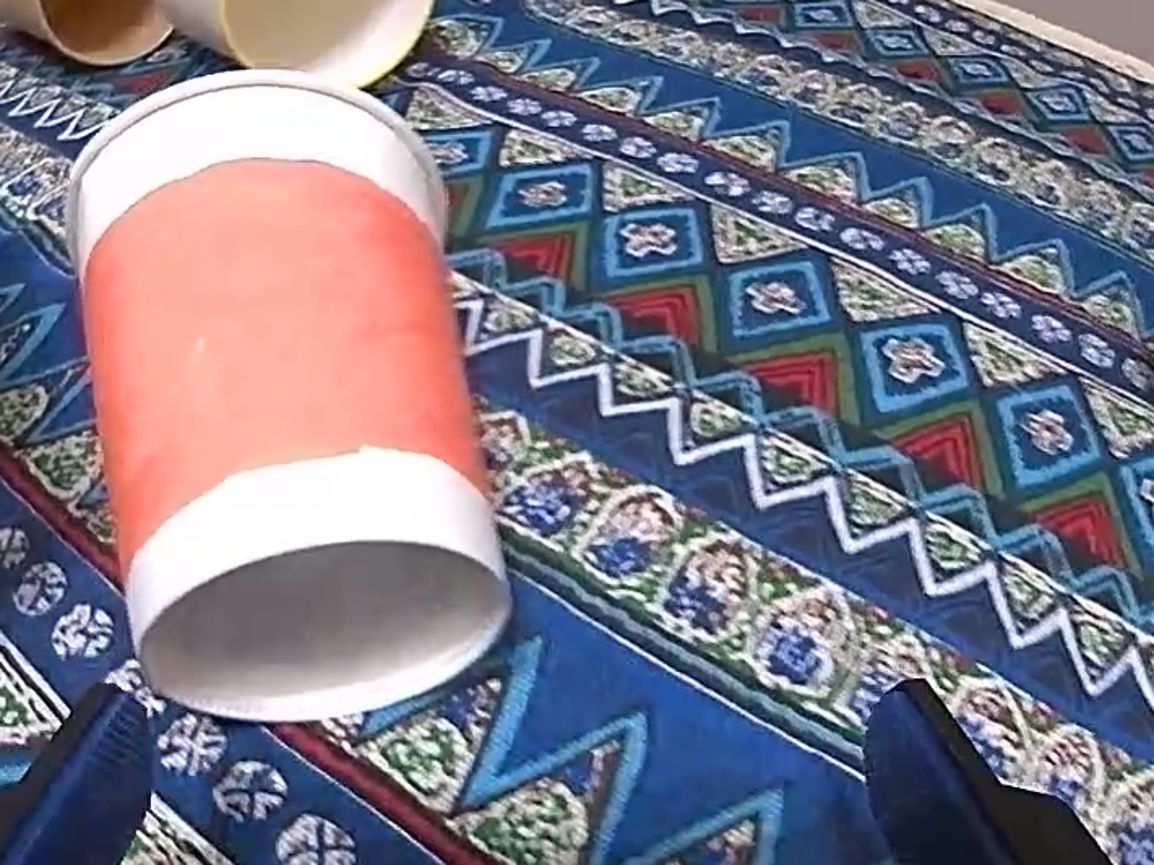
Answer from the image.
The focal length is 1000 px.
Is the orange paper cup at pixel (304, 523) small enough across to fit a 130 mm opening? Yep
